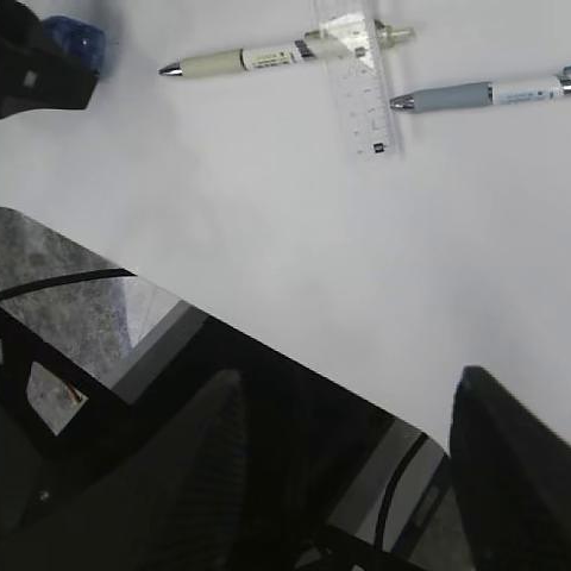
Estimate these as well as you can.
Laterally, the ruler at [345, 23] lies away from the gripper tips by 0.6cm to the right.
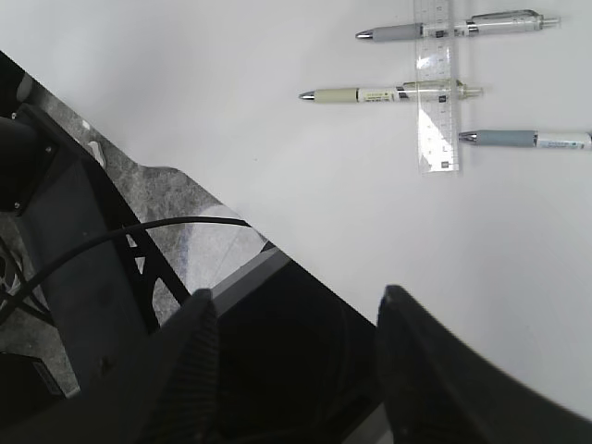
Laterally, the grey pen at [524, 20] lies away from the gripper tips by 17.2cm to the right.
